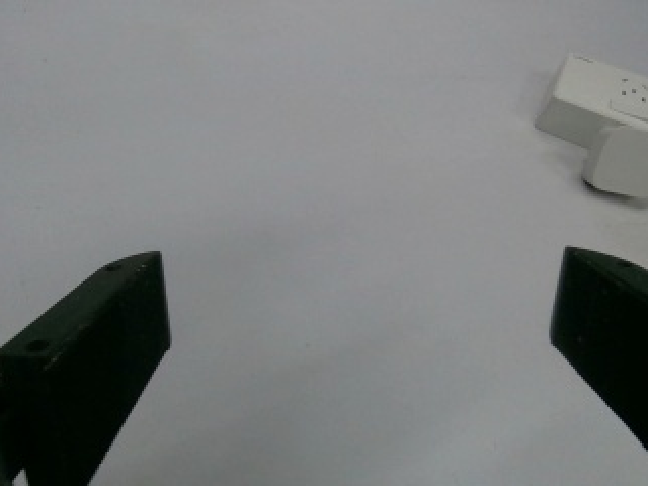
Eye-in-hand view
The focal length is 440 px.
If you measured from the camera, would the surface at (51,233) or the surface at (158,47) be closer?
surface at (51,233)
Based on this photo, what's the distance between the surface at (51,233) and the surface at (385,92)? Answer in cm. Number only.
21.9
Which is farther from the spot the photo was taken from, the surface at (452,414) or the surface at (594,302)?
surface at (452,414)
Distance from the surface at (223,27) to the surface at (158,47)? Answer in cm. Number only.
5.8
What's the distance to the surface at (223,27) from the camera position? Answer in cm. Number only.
32.7
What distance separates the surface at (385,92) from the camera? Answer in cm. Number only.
29.8
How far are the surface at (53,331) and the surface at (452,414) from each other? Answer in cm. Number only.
13.2
